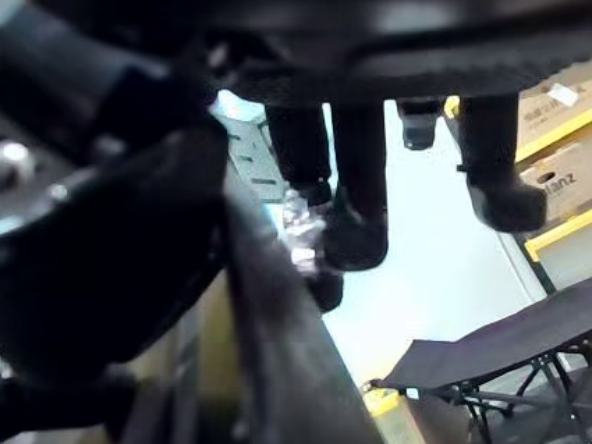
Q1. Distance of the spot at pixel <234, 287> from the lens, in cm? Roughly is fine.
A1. ~7 centimeters

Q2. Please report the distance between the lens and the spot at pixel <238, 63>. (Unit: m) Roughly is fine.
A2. ~0.06 meters

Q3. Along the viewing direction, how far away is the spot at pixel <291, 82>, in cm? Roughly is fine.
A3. ~7 centimeters

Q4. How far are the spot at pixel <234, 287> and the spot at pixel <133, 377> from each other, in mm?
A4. ~33 millimeters

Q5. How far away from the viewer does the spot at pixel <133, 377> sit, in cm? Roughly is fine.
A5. ~8 centimeters

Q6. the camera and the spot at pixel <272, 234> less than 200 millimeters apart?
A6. yes

